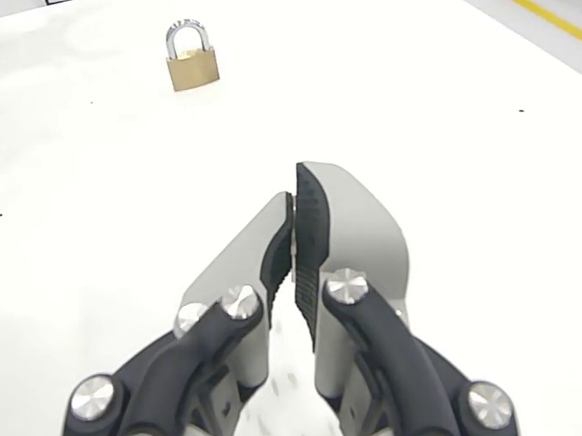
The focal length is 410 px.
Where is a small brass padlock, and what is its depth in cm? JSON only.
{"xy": [190, 67], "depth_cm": 37.8}
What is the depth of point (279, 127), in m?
0.346
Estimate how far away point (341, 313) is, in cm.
8.2
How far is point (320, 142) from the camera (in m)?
0.333
